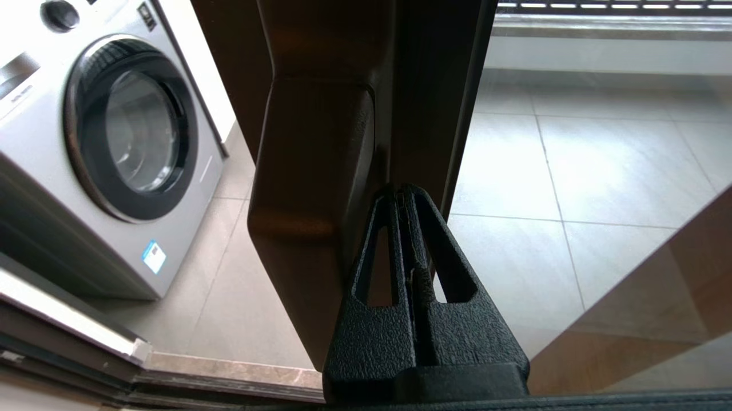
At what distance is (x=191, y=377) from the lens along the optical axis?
41.87 inches

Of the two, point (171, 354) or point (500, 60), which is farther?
point (500, 60)

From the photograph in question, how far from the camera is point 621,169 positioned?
4.792 feet

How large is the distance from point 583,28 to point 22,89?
190.5 cm

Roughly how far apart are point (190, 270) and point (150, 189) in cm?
34.4

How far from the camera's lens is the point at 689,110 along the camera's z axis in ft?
5.303

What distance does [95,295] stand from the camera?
4.000ft

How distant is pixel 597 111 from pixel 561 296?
0.950 m

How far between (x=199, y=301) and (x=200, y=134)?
576 millimetres

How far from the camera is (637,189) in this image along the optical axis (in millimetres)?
1406

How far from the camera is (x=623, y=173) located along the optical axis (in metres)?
1.453

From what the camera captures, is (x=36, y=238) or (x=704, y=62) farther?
(x=704, y=62)

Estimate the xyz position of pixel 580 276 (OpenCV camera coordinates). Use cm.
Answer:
(70.4, 23.4, 122.2)

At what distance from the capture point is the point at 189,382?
1041 mm

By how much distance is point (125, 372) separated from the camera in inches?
39.32

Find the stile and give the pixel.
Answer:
(429, 85)

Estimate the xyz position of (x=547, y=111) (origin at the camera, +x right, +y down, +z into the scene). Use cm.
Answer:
(80.4, -42.9, 165.9)

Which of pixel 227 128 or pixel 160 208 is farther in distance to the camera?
pixel 227 128
